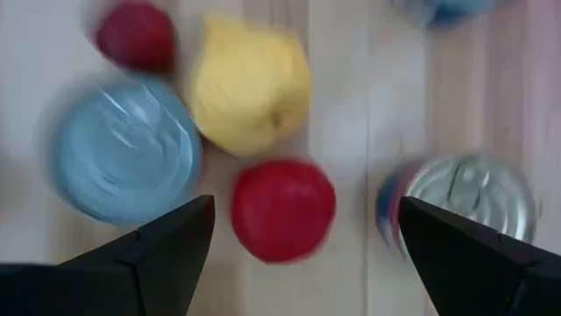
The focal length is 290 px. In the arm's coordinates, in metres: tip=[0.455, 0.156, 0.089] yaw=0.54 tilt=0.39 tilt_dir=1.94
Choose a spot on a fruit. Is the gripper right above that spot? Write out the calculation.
Fruit: at (283, 203)
Where the gripper would land: (294, 195)
Error right in the image ~ -0.006 m
Error up in the image ~ -0.004 m
Image right, in the arm's axes = (cos(yaw), sin(yaw)) = (cos(0.54), sin(0.54)) = (0.858, 0.514)
Image up, in the arm's axes = (-sin(yaw), cos(yaw)) = (-0.514, 0.858)
Move = error right * image right + error up * image up = -0.006 * (0.858, 0.514) + (-0.004) * (-0.514, 0.858) = (-0.003, -0.007) m
New position = tip + move = (0.455, 0.156) + (-0.003, -0.007) = (0.452, 0.149) m
Length of the move = sqrt((-0.003)**2 + (-0.007)**2) = 0.008 m
Lined up (within 0.02 m)? 0.008 < 0.02, so yes
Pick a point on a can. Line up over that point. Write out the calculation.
Can: at (468, 183)
Where the gripper would land: (294, 195)
Error right in the image ~ 0.109 m
Error up in the image ~ 0.005 m
Image right, in the arm's axes = (cos(yaw), sin(yaw)) = (cos(0.54), sin(0.54)) = (0.858, 0.514)
Image up, in the arm's axes = (-sin(yaw), cos(yaw)) = (-0.514, 0.858)
Move = error right * image right + error up * image up = 0.109 * (0.858, 0.514) + 0.005 * (-0.514, 0.858) = (0.091, 0.060) m
New position = tip + move = (0.455, 0.156) + (0.091, 0.060) = (0.546, 0.216) m
Length of the move = sqrt(0.091**2 + 0.060**2) = 0.109 m
Lined up to begin with (within 0.02 m)? 0.109 >= 0.02, so no
